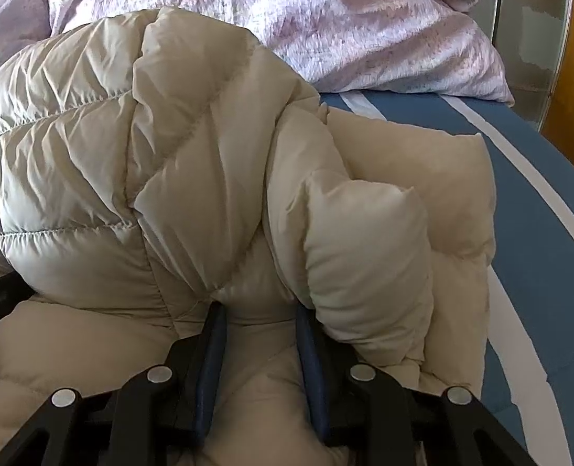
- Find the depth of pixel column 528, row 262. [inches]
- Looks like 6.7 inches.
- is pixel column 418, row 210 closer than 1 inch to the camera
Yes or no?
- No.
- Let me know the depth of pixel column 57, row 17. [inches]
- About 9.7 inches from the camera.
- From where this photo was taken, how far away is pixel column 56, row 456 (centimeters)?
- 4.1 centimeters.
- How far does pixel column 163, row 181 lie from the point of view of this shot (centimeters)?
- The depth is 9.0 centimeters.
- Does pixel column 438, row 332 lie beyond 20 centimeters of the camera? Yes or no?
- No.
